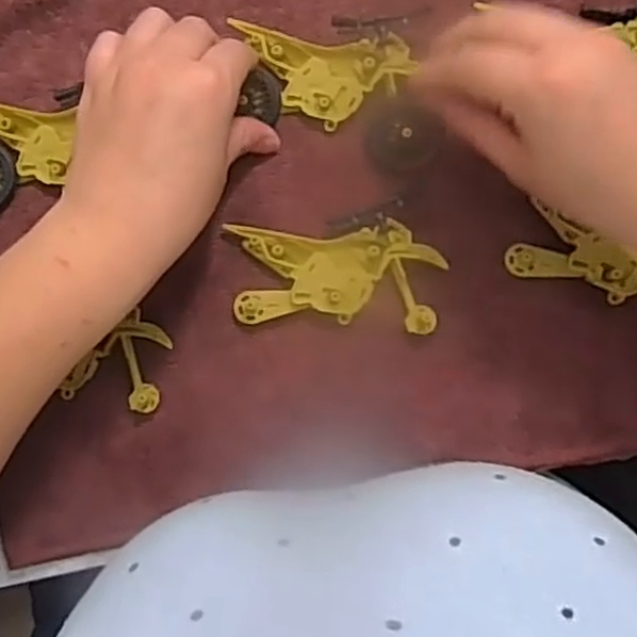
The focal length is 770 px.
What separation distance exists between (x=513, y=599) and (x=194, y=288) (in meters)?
0.200

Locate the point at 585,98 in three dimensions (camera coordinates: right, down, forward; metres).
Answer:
(0.097, -0.082, 0.292)

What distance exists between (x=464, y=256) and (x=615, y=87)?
116mm

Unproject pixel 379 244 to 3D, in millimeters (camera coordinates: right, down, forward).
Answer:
(30, -37, 389)

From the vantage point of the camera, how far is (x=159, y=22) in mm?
338

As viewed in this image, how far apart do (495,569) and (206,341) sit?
0.170 meters

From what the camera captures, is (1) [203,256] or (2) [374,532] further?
(1) [203,256]

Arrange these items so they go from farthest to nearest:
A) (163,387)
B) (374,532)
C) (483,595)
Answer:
(163,387) → (374,532) → (483,595)

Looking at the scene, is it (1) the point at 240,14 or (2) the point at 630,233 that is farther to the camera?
(1) the point at 240,14

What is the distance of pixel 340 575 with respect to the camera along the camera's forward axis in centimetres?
29.1

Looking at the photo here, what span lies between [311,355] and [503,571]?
0.141m

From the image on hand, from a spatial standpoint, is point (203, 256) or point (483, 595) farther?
point (203, 256)

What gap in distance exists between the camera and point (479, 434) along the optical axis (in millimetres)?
391

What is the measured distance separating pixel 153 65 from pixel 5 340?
128 mm

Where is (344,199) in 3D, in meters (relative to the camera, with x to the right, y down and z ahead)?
(0.013, -0.060, 0.391)

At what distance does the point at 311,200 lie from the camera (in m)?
0.391

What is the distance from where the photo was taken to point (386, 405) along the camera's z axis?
0.392 m

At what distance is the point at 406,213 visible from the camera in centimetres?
38.9

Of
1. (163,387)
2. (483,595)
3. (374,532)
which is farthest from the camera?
(163,387)

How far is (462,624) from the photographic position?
0.885 feet

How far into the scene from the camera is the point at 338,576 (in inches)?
11.45

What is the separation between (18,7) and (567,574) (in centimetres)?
35.8

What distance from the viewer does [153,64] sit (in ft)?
1.019
